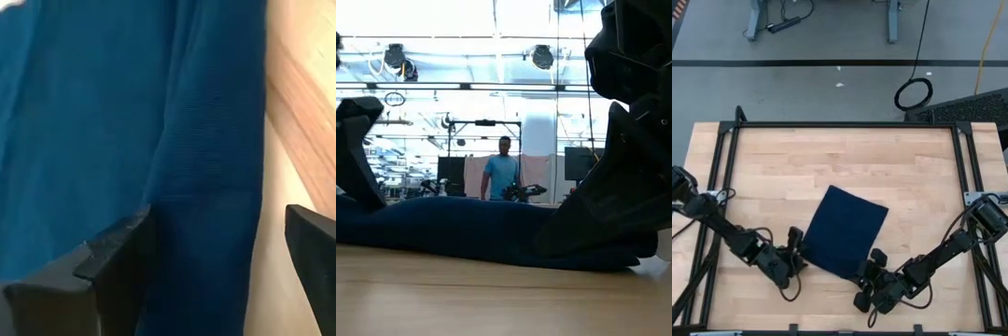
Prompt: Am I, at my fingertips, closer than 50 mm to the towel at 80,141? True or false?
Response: false

